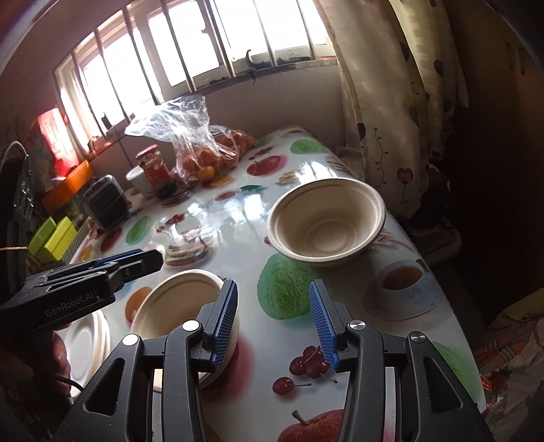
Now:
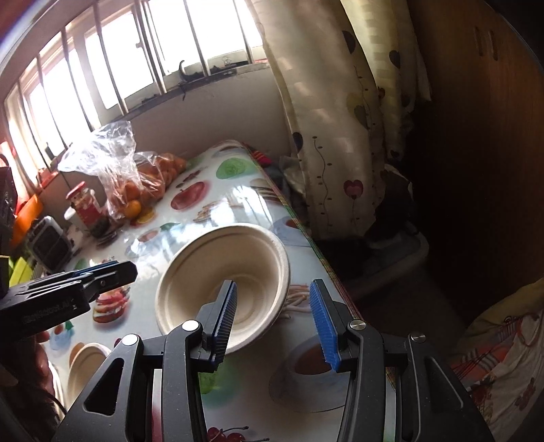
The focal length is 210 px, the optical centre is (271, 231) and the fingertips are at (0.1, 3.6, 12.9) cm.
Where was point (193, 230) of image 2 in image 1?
[277, 190]
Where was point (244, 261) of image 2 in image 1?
[338, 208]
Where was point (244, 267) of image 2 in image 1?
[337, 213]
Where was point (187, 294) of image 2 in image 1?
[288, 230]
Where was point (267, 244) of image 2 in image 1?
[365, 194]
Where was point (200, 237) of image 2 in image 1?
[302, 186]
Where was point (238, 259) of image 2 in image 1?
[332, 206]
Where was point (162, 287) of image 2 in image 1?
[272, 219]
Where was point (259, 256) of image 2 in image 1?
[354, 204]
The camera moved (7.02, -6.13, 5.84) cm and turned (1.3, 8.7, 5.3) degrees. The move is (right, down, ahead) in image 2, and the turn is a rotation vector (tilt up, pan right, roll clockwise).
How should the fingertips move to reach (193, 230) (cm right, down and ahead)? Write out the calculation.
In image 1: (277, 190)
Lens distortion: too large to triangulate
Depth ~ 31.1 cm
Right of the camera ~ -12.1 cm
Down from the camera ~ -0.2 cm
From the fingertips = (right, down, depth) - fingertips = (-12.1, -0.2, 31.1) - (0.1, 3.6, 12.9) = (-12.2, -3.8, 18.2) cm
Would the fingertips close on that exact spot? no
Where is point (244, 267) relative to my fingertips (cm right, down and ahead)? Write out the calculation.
In image 1: (337, 213)
Lens distortion: small
Without the rotation = (337, 213) rotated by (-1.3, -8.7, -5.3) degrees = (302, 214)
Shift in x = 302 - 244 = 58 px
Pixels from centre = 302 - 271 = 31 px
Depth = (focal length * move right - pixels from centre * move ahead) / shift = (210 * 7.02 - 31 * 5.84) / 58 = (1474.2 - 181.04) / 58 = 1293.16 / 58 = 22.3 cm
Right of the camera = (x - centre x) * depth / focal length = (244 - 271) * 22.3 / 210 = -2.9 cm
Down from the camera = (y - centre y) * depth / focal length = (267 - 231) * 22.3 / 210 = 3.8 cm
From the fingertips = (right, down, depth) - fingertips = (-2.9, 3.8, 22.3) - (0.1, 3.6, 12.9) = (-3.0, 0.2, 9.4) cm
Would the fingertips close on that exact spot? no
